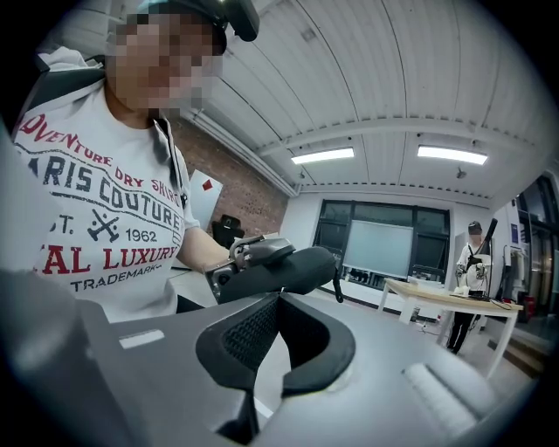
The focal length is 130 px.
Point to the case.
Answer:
[289,270]

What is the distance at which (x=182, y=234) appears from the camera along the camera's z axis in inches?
9.64

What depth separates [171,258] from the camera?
215 mm

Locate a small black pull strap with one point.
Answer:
[338,286]

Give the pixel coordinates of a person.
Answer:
[472, 263]

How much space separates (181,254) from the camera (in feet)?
0.89
